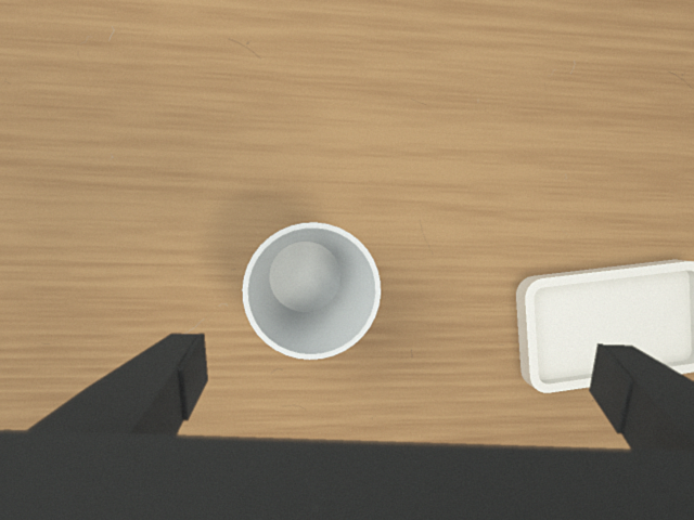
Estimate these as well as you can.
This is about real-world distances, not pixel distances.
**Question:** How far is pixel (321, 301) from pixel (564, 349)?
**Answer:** 19.1 cm

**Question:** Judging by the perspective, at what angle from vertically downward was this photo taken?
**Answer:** 9°

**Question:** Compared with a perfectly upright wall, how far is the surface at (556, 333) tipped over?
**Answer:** 90°

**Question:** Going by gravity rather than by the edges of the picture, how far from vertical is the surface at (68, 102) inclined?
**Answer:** 90°

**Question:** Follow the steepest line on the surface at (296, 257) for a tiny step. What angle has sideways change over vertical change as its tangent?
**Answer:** 90°

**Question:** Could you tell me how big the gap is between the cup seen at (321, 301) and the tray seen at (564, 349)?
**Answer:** 13.0 cm

